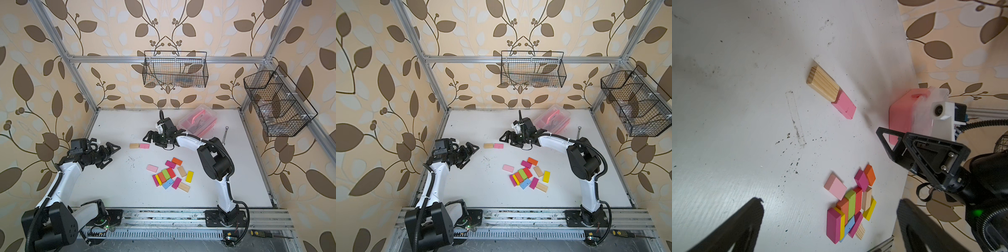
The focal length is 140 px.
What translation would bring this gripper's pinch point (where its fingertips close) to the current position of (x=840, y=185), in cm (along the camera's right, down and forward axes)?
(0.6, 6.9, 21.0)

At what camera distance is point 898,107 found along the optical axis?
0.460m

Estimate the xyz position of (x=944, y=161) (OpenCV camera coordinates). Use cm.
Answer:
(16.4, 5.2, 23.3)

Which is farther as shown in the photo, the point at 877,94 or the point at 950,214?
the point at 950,214

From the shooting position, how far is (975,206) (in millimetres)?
275

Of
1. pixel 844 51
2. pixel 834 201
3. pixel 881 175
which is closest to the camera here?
pixel 844 51

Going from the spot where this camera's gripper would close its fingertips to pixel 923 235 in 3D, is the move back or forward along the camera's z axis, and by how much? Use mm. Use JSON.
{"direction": "back", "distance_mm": 22}

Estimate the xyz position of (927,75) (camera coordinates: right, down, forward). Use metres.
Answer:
(0.399, -0.218, 0.672)

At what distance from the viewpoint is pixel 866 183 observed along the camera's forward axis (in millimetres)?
399

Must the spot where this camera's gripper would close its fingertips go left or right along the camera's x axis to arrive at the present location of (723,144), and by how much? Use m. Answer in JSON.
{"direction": "left", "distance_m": 0.124}

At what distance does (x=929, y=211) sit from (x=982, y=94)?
0.579 metres

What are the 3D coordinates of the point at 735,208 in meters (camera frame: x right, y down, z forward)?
(-0.130, 0.096, 0.166)

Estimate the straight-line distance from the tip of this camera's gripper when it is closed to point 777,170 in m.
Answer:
0.139

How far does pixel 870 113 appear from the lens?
390 millimetres

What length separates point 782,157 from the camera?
20.5 cm

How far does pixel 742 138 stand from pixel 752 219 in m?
0.111

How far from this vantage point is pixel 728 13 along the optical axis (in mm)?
136

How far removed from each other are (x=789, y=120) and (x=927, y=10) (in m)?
0.521

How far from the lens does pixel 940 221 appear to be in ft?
2.365

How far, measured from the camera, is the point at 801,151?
0.230 meters

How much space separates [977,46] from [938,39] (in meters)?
0.118

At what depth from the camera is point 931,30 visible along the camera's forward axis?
0.488 meters

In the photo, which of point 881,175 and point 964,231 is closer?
point 881,175

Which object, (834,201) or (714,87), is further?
(834,201)

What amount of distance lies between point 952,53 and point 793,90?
61.7 cm

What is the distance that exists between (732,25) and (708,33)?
0.025 metres

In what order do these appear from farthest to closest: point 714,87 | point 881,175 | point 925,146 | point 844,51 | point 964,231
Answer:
point 964,231 → point 881,175 → point 844,51 → point 925,146 → point 714,87
